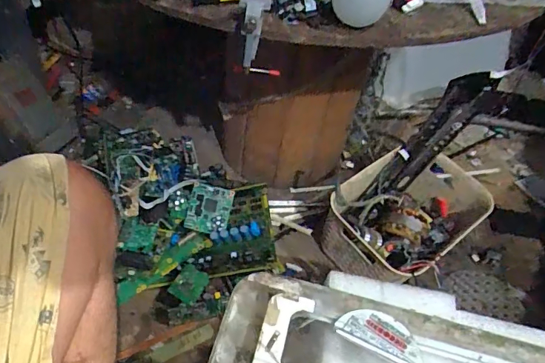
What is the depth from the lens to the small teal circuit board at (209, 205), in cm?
85.3
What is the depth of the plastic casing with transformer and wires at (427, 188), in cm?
81.9
